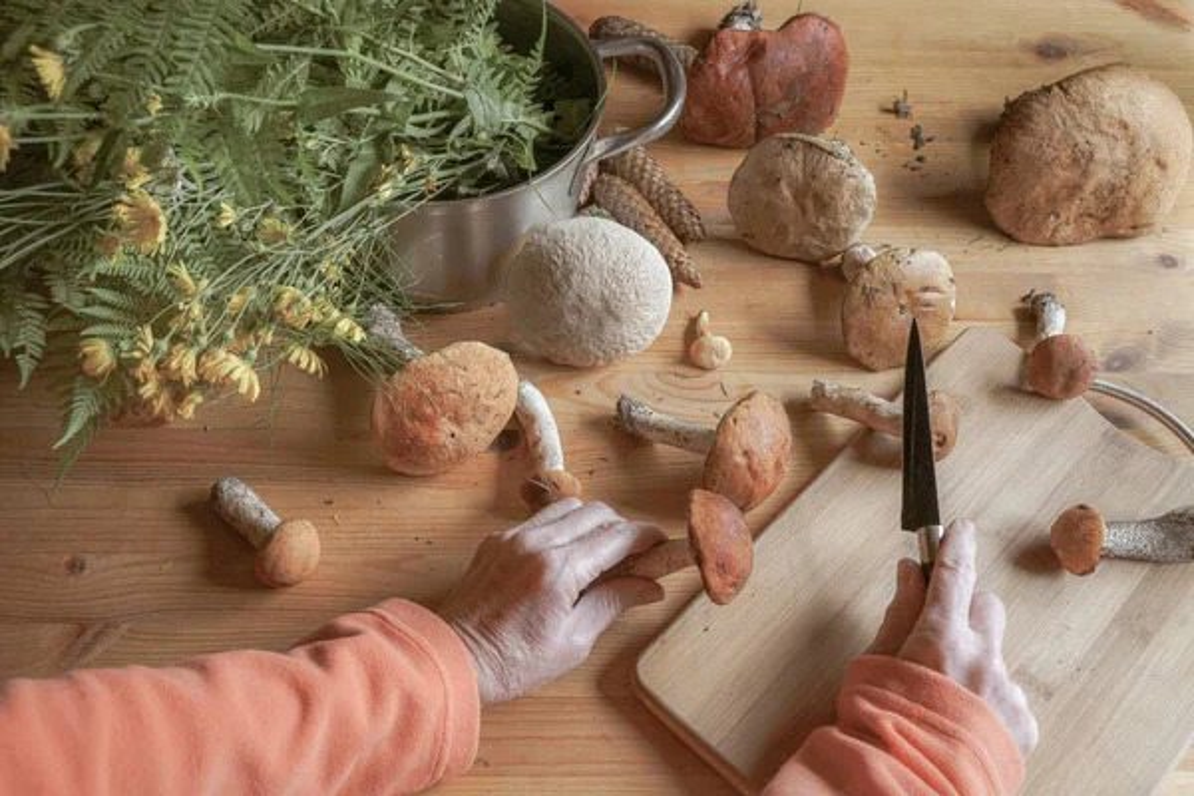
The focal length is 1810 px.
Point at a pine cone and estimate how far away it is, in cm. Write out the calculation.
Position in the image: (645, 225)
Edges: (599, 178), (701, 283)
Apparent size = sqrt((701 - 599)^2 + (283 - 178)^2) = 146 px
Real size ≈ 9.4 cm
Depth = focal length * real size / apparent size = 1810 * 9.4 / 146 = 116.5 cm
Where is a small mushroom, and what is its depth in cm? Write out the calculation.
Position in the image: (725, 444)
Edges: (617, 414), (787, 460)
Apparent size = sqrt((787 - 617)^2 + (460 - 414)^2) = 176 px
Real size ≈ 10.0 cm
Depth = focal length * real size / apparent size = 1810 * 10.0 / 176 = 102.8 cm
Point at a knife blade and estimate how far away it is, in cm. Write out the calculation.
Position in the image: (920, 456)
Edges: (912, 319), (926, 576)
Apparent size = sqrt((926 - 912)^2 + (576 - 319)^2) = 257 px
Real size ≈ 14.3 cm
Depth = focal length * real size / apparent size = 1810 * 14.3 / 257 = 100.7 cm
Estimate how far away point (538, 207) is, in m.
1.11
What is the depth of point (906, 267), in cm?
111.5
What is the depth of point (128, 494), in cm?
107.4
